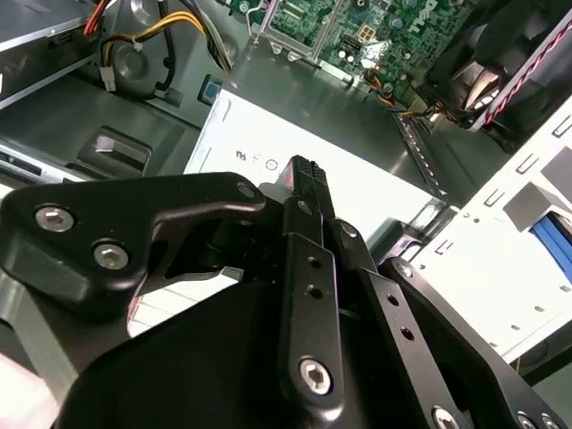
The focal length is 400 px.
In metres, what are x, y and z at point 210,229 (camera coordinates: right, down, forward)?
(-0.021, 0.004, 0.108)

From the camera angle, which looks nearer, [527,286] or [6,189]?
[6,189]

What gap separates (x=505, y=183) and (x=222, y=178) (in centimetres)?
15.2

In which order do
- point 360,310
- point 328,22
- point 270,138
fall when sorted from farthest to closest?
point 328,22
point 270,138
point 360,310

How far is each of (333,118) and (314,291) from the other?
17.2 cm

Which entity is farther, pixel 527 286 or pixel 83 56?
pixel 527 286

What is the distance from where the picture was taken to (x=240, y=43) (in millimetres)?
318

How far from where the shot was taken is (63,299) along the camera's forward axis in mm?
67

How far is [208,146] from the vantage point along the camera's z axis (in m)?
0.208

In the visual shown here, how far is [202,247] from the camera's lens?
110 millimetres

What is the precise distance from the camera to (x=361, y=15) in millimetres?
292

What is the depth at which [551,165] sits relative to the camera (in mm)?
350

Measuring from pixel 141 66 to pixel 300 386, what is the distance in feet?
1.098

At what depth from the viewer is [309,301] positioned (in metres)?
0.080

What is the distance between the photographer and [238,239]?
0.113 m

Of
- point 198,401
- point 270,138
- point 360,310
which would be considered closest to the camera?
point 198,401

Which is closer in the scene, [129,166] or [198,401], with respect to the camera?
[198,401]

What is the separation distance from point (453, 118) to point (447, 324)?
0.153 meters

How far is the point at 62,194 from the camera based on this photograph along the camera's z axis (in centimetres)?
7.8

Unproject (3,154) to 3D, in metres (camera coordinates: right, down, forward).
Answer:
(-0.151, -0.032, 0.206)

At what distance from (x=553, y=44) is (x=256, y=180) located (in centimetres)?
14.8

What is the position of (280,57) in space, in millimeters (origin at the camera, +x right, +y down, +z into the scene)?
(-4, -114, 285)

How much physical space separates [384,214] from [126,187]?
167 millimetres
